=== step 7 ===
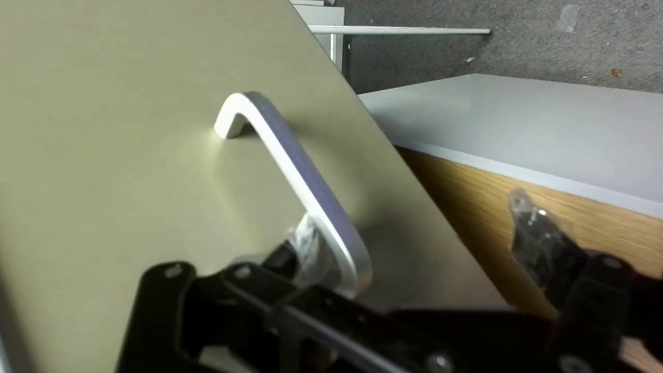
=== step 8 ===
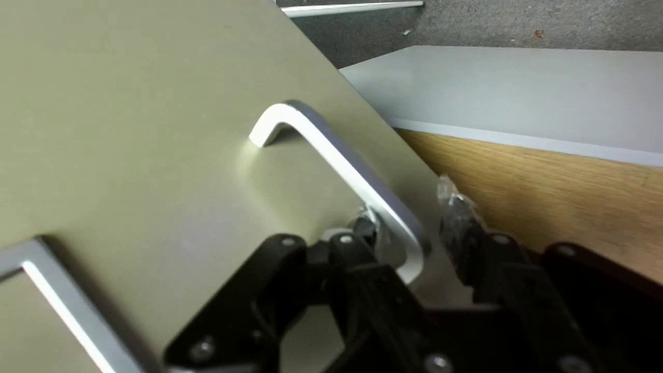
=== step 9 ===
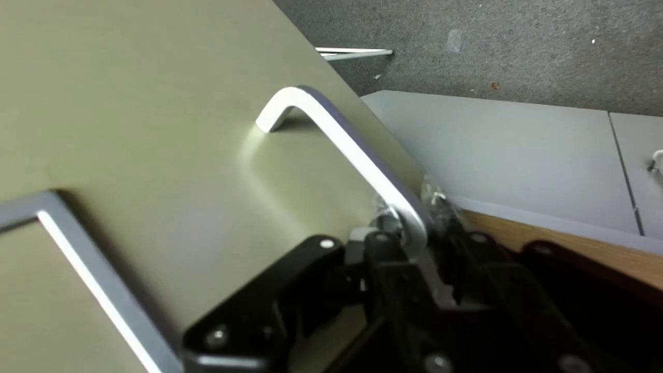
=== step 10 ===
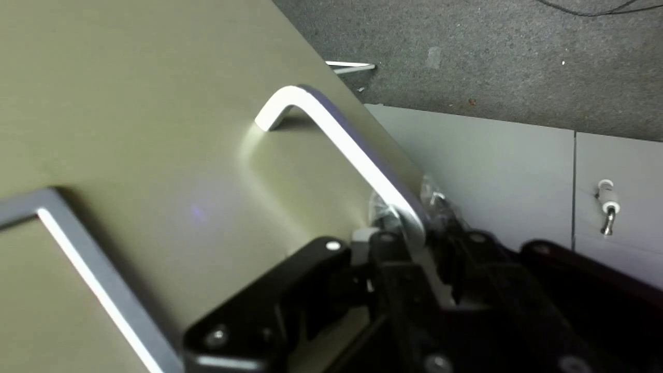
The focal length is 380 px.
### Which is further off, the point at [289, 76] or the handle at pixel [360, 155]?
point at [289, 76]

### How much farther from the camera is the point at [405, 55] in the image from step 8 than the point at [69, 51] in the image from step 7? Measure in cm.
81

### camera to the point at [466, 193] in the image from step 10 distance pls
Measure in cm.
59

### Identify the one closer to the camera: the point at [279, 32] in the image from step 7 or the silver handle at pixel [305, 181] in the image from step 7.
silver handle at pixel [305, 181] in the image from step 7

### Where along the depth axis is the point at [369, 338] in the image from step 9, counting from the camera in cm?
9

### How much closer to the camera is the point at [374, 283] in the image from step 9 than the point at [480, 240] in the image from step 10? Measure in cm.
2

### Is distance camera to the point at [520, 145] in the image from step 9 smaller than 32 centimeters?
no

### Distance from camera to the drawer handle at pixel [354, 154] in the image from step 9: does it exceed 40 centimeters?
no

